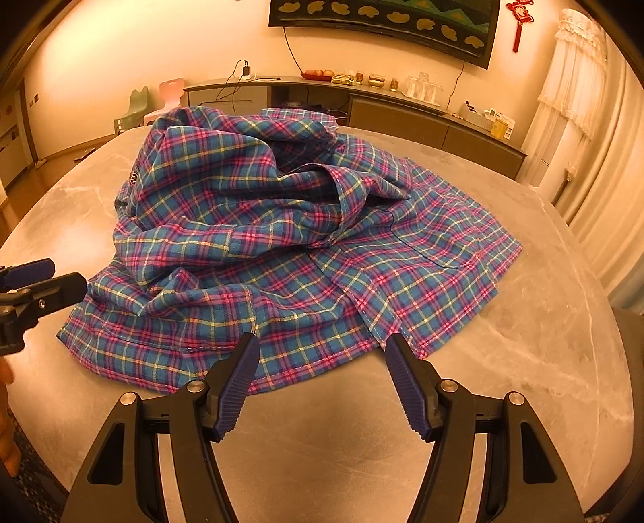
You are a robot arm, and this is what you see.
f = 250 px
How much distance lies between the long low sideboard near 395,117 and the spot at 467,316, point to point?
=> 53.3 inches
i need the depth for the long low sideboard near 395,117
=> 45.5 inches
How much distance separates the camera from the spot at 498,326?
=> 7.8 inches
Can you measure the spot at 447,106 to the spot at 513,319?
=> 69.0 inches
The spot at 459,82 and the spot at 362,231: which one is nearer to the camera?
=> The spot at 362,231
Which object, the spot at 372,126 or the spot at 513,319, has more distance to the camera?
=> The spot at 372,126
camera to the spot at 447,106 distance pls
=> 50.6 inches
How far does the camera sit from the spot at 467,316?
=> 7.8 inches
